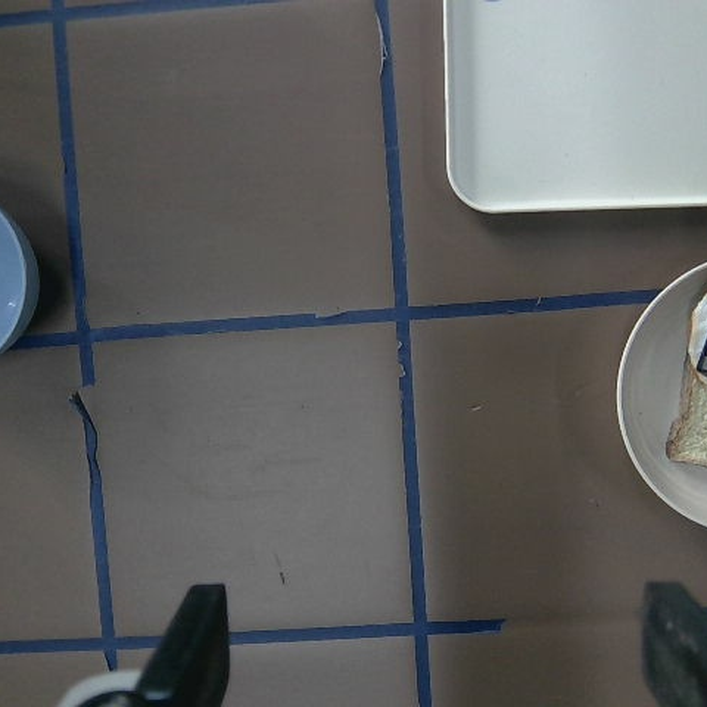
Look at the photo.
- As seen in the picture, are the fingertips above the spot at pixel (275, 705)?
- Yes
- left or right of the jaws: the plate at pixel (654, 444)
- Right
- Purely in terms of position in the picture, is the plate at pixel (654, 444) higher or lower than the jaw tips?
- Higher
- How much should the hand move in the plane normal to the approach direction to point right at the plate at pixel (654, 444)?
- Right by 18.7 cm / down by 4.4 cm
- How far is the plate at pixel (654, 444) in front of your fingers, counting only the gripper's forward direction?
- Approximately 33.5 cm
